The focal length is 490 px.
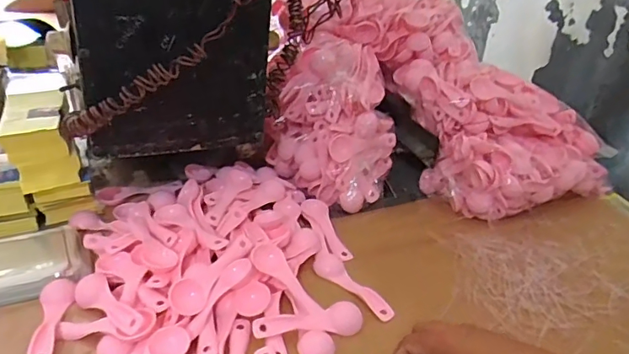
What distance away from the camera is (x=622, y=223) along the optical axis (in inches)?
28.22

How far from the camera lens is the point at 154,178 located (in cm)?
71.7

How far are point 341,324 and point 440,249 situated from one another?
186mm

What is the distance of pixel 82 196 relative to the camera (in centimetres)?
60.1

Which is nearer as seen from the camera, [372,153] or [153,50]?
[153,50]

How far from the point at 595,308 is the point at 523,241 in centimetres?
11.9

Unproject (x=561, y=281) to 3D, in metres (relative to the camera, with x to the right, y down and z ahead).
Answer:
(0.297, 0.125, 0.586)

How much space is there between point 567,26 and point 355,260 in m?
1.001

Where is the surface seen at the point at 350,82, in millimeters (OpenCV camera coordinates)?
(48, -128, 658)

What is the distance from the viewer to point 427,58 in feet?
2.414

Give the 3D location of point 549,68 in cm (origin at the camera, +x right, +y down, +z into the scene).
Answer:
(63.3, -29.2, 131.4)

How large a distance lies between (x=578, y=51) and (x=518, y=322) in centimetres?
94.8

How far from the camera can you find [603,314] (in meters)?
0.545

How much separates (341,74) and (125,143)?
28.7 cm

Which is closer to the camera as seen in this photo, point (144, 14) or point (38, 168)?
point (144, 14)

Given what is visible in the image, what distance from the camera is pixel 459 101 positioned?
0.681 m

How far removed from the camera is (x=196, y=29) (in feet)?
1.688

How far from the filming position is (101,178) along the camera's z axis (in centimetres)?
71.5

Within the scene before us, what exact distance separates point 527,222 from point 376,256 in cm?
24.1

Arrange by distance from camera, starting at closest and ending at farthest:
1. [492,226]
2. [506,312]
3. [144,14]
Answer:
1. [144,14]
2. [506,312]
3. [492,226]

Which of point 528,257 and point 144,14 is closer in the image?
point 144,14

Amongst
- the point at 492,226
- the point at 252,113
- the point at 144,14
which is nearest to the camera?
the point at 144,14

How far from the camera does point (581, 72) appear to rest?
1.229 m
